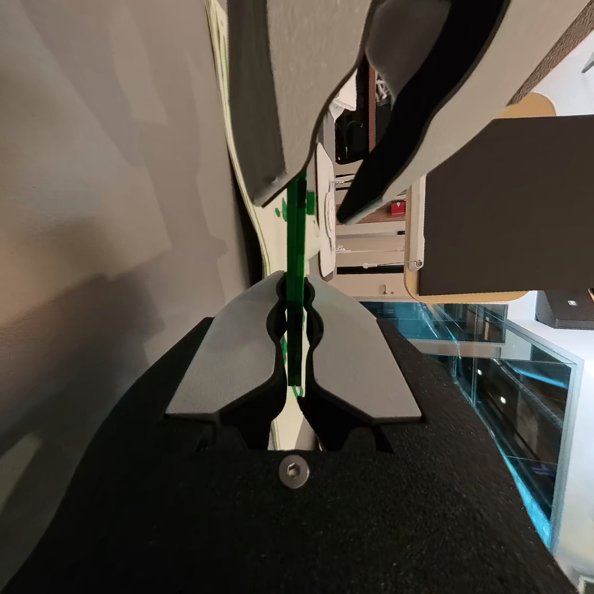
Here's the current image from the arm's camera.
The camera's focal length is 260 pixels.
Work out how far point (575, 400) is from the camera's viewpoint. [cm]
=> Approx. 223.8 cm
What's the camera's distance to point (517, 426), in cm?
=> Approx. 393.5 cm
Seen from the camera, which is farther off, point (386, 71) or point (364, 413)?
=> Point (386, 71)
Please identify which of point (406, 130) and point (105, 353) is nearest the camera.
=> Point (406, 130)
